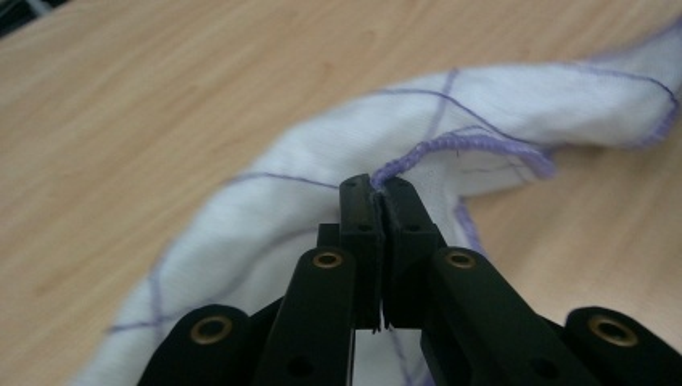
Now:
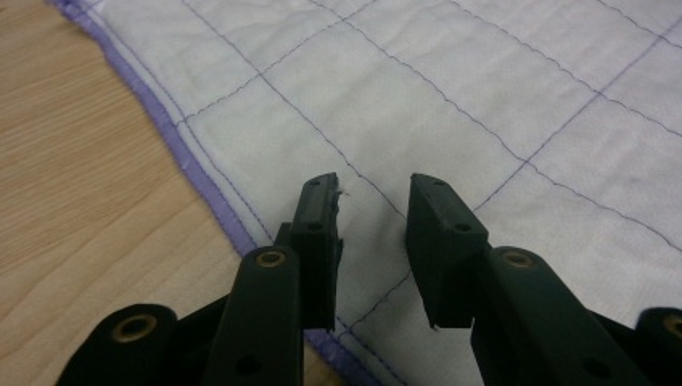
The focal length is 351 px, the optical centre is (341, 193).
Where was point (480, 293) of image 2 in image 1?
on the gripper
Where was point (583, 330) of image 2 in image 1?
on the gripper
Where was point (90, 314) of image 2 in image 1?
out of view
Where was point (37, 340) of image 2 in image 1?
out of view
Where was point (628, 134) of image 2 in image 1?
hidden
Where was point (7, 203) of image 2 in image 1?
out of view
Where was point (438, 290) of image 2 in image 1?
on the gripper
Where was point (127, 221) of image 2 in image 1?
out of view
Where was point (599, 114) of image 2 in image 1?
hidden
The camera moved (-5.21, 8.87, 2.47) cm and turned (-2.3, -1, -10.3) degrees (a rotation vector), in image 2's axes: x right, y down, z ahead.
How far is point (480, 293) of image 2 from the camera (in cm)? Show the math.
Same point in image 1: it moves with the camera, so can't triangulate
Depth ~ 7.1 cm
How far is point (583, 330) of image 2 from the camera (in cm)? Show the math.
Same point in image 1: it moves with the camera, so can't triangulate
Depth ~ 5.2 cm
